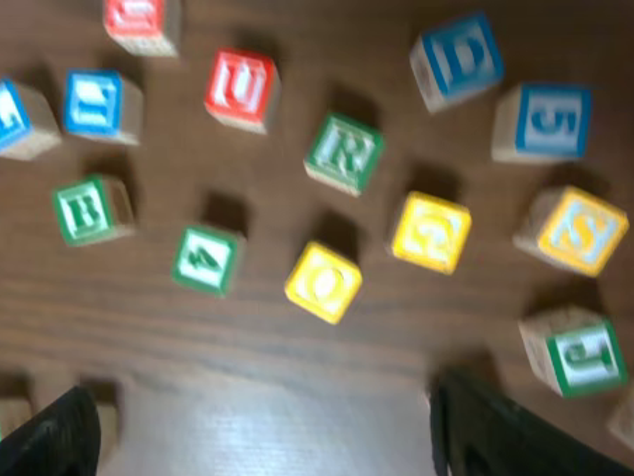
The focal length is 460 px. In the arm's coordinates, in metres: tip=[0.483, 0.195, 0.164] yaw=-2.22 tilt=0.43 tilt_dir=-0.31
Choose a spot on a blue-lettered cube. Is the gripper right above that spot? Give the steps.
Blue-lettered cube: at (453, 58)
Where the gripper would land: (300, 304)
Error right in the image ~ 0.072 m
Error up in the image ~ 0.121 m
Image right, in the arm's axes = (cos(yaw), sin(yaw)) = (cos(-2.22), sin(-2.22)) = (-0.605, -0.797)
Image up, in the arm's axes = (-sin(yaw), cos(yaw)) = (0.797, -0.605)
Move = error right * image right + error up * image up = 0.072 * (-0.605, -0.797) + 0.121 * (0.797, -0.605) = (0.053, -0.131) m
Goal = tip + move = (0.483, 0.195) + (0.053, -0.131) = (0.536, 0.064) m
Distance to move = sqrt(0.053**2 + (-0.131)**2) = 0.141 m
Lined up (within 0.02 m)? 0.141 >= 0.02, so no
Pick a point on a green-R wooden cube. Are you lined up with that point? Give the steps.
Green-R wooden cube: at (341, 159)
Where the gripper would land: (300, 304)
Error right in the image ~ 0.021 m
Error up in the image ~ 0.076 m
Image right, in the arm's axes = (cos(yaw), sin(yaw)) = (cos(-2.22), sin(-2.22)) = (-0.605, -0.797)
Image up, in the arm's axes = (-sin(yaw), cos(yaw)) = (0.797, -0.605)
Move = error right * image right + error up * image up = 0.021 * (-0.605, -0.797) + 0.076 * (0.797, -0.605) = (0.048, -0.063) m
Goal = tip + move = (0.483, 0.195) + (0.048, -0.063) = (0.531, 0.132) m
Distance to move = sqrt(0.048**2 + (-0.063)**2) = 0.079 m
Lined up (within 0.02 m)? 0.079 >= 0.02, so no
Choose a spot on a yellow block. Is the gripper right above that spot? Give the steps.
Yellow block: at (435, 219)
Where the gripper would land: (300, 304)
Error right in the image ~ 0.066 m
Error up in the image ~ 0.047 m
Image right, in the arm's axes = (cos(yaw), sin(yaw)) = (cos(-2.22), sin(-2.22)) = (-0.605, -0.797)
Image up, in the arm's axes = (-sin(yaw), cos(yaw)) = (0.797, -0.605)
Move = error right * image right + error up * image up = 0.066 * (-0.605, -0.797) + 0.047 * (0.797, -0.605) = (-0.002, -0.081) m
Goal = tip + move = (0.483, 0.195) + (-0.002, -0.081) = (0.481, 0.114) m
Distance to move = sqrt((-0.002)**2 + (-0.081)**2) = 0.081 m
Lined up (within 0.02 m)? 0.081 >= 0.02, so no
